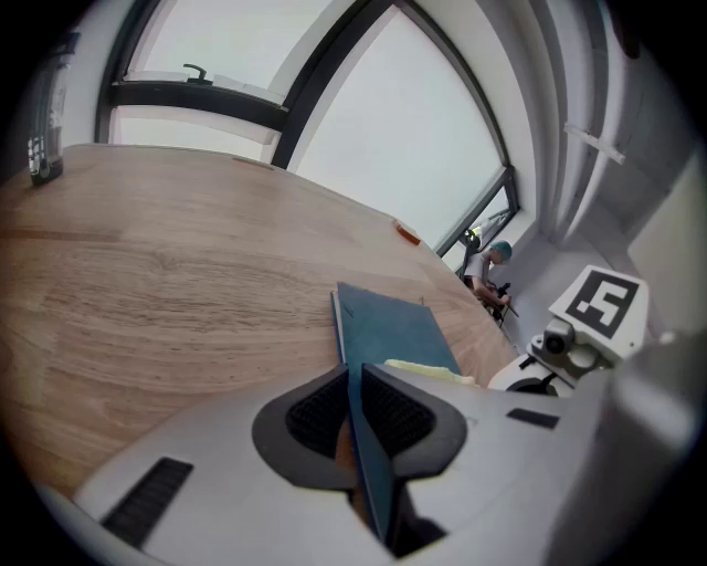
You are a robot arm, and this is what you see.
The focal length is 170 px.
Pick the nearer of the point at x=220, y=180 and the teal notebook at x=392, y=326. the teal notebook at x=392, y=326
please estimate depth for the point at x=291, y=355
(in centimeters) 10.4 cm
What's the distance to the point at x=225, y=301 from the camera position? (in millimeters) 103 mm
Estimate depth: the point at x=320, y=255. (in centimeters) 20.3 cm
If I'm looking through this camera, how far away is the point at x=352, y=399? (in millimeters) 105 mm
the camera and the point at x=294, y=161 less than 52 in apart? yes
